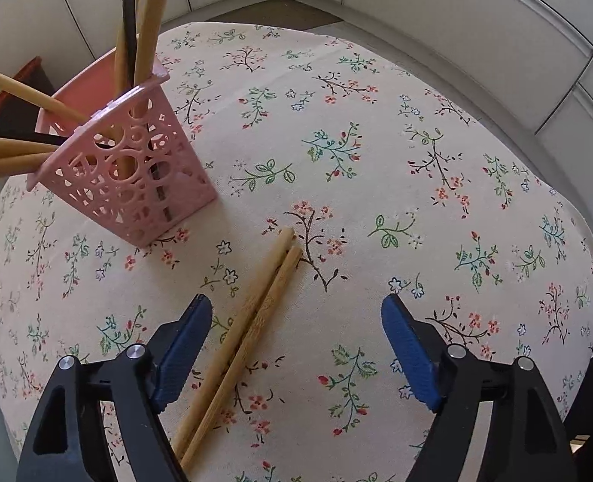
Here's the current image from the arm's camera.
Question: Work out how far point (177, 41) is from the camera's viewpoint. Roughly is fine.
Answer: 24cm from the camera.

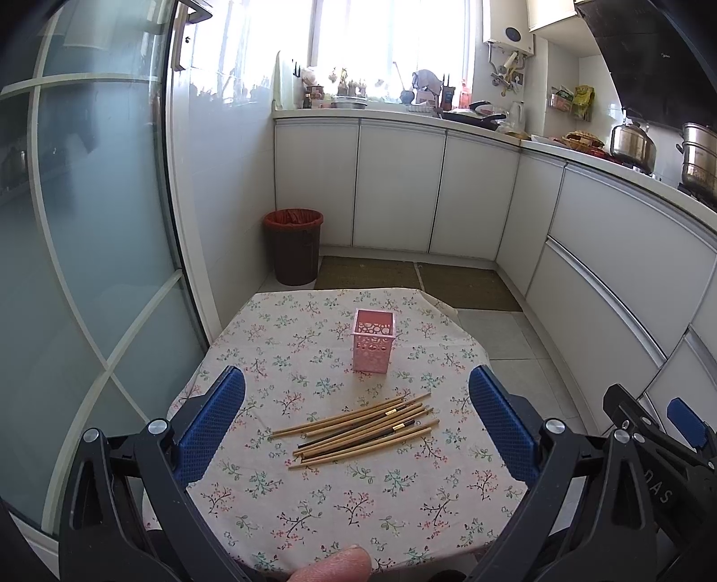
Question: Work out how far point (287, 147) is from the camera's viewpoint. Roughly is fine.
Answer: 114cm from the camera.

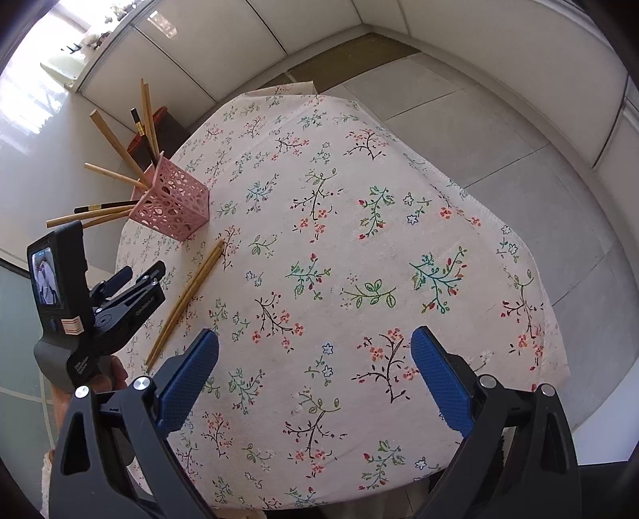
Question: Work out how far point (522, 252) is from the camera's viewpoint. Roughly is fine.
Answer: 15cm from the camera.

